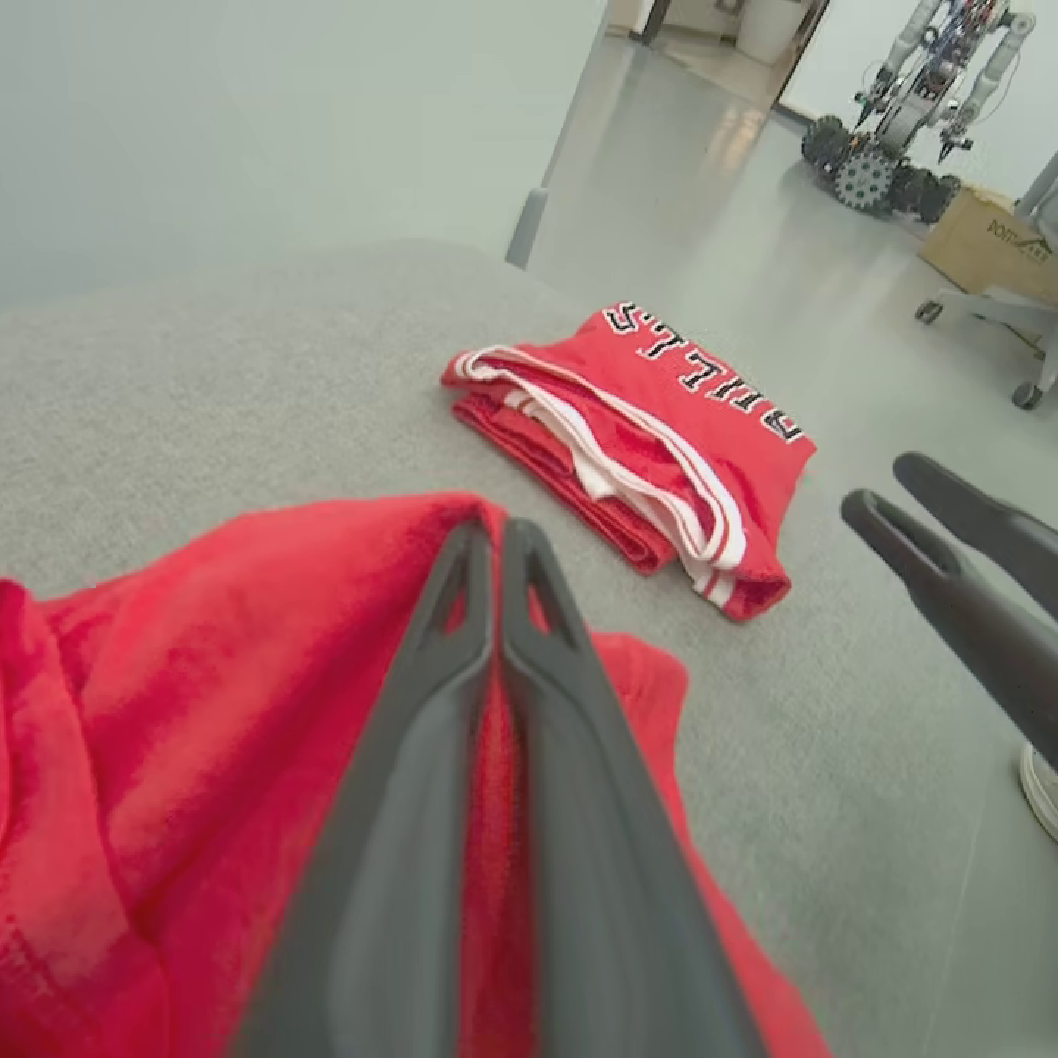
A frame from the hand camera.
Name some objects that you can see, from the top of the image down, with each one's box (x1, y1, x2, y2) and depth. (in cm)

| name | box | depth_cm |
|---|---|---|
| wheeled robot | [802, 0, 1036, 223] | 287.1 |
| folded red jersey | [442, 303, 816, 620] | 36.1 |

